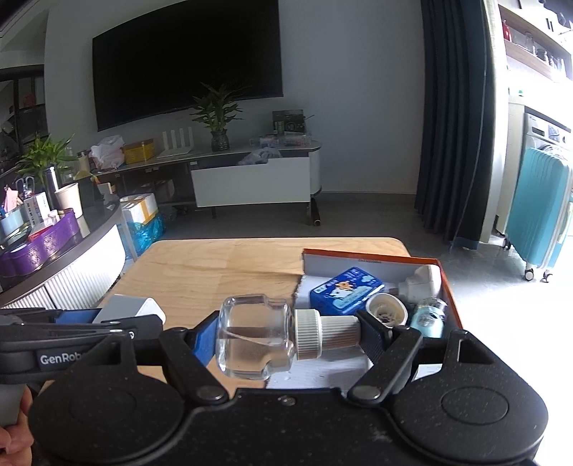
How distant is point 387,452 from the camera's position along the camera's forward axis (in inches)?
1.50

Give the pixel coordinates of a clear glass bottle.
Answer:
[255, 340]

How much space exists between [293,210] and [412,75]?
3.589 feet

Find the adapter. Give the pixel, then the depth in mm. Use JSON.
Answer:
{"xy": [123, 307], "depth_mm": 173}

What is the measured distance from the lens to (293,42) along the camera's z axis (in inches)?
45.21

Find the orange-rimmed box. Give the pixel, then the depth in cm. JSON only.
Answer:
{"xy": [371, 256], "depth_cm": 38.6}

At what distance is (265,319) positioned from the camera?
4.64 inches

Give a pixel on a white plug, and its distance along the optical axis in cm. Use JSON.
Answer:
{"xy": [425, 281], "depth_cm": 32.1}

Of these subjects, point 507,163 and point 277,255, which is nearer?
point 277,255

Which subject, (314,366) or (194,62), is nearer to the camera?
(314,366)

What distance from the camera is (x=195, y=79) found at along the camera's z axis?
1223 millimetres

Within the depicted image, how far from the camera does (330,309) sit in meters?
0.29

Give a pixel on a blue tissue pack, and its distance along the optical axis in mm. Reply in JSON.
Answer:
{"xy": [346, 292], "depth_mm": 302}

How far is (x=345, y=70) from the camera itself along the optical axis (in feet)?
3.96

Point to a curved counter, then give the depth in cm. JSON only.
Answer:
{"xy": [67, 251], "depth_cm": 43.9}

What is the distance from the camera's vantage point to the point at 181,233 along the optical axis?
1.41m

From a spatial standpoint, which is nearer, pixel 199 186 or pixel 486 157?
pixel 486 157

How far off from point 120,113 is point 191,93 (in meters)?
0.53

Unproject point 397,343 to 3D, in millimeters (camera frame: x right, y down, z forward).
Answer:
(36, 30, 79)

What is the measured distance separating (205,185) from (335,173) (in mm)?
782

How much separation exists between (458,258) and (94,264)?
1.39 meters

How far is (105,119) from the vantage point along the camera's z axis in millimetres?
1321

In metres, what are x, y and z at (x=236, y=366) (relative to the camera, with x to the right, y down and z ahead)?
(-0.022, 0.050, 0.108)
